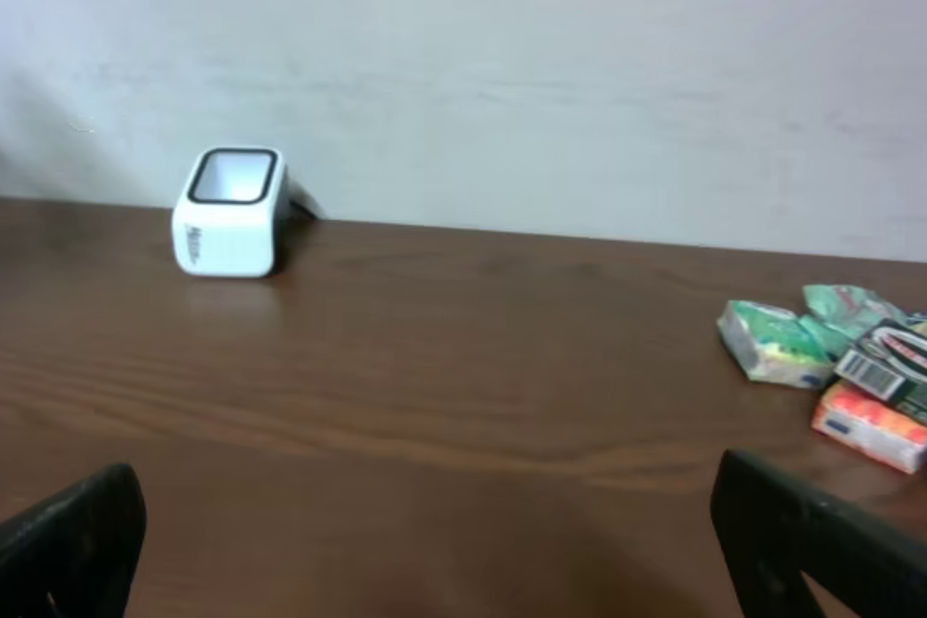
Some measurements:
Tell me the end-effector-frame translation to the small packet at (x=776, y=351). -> Right by 24.9cm, down by 11.8cm, forward by 27.0cm
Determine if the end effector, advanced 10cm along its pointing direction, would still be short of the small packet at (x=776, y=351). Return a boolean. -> True
